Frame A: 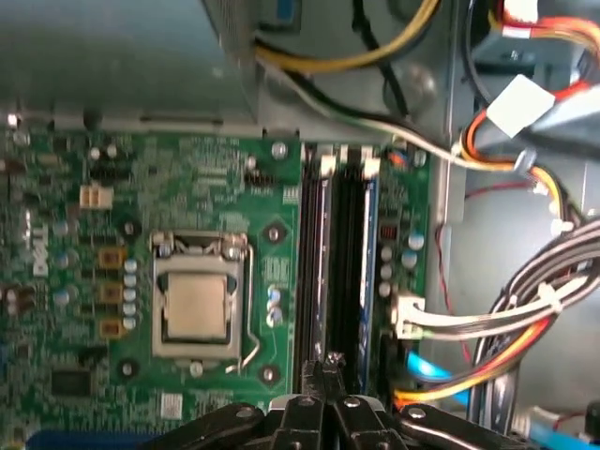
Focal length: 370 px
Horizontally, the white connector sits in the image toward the right.
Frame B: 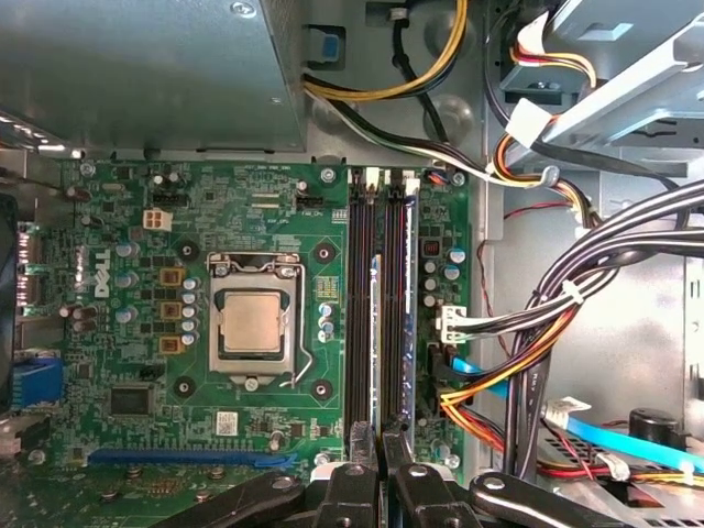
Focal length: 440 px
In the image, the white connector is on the left.
